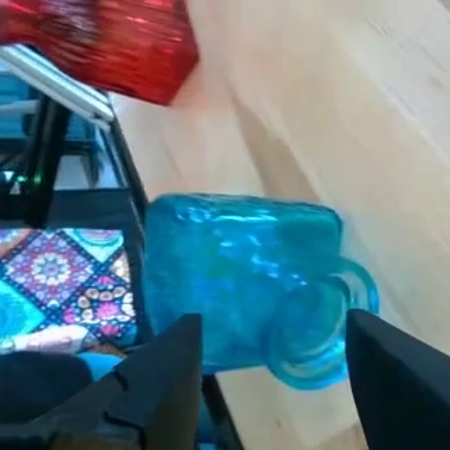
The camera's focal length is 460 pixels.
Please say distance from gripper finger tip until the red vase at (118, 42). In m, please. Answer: About 0.224 m.
